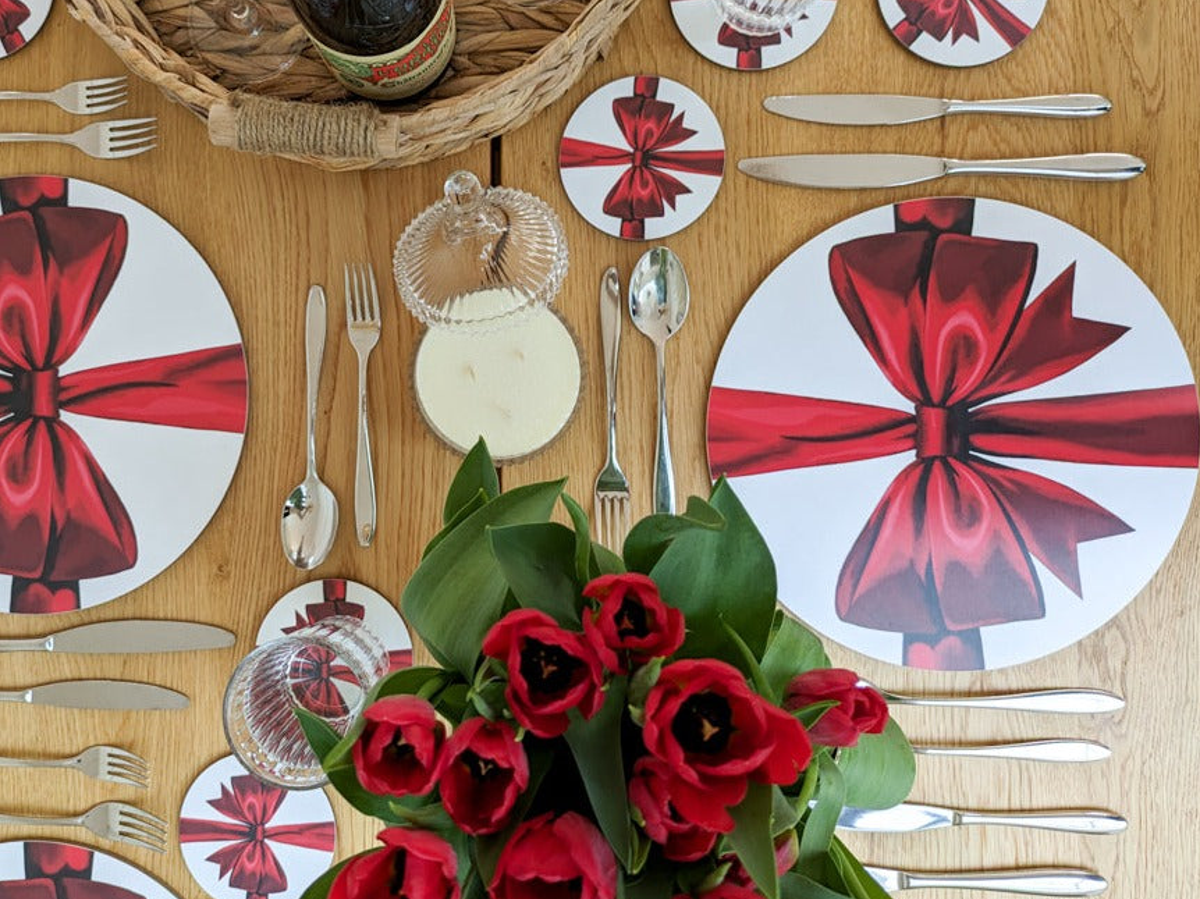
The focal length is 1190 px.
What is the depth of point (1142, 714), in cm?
69.9
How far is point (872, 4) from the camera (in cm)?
74.2
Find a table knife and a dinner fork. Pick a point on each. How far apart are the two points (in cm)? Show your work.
Table knife: pixel (932, 167), depth ~ 72.4 cm
Dinner fork: pixel (85, 138), depth ~ 76.3 cm
Offset across the image ~ 52.9 cm
Depth offset = 76.3 - 72.4 = 3.9 cm
Distance = sqrt(offset across the image**2 + depth offset**2) = sqrt(52.9**2 + 3.9**2) = 53.0 cm
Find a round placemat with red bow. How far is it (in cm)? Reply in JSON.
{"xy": [955, 430], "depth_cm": 71.3}
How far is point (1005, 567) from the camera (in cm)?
70.5
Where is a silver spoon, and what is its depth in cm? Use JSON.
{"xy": [309, 493], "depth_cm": 72.6}
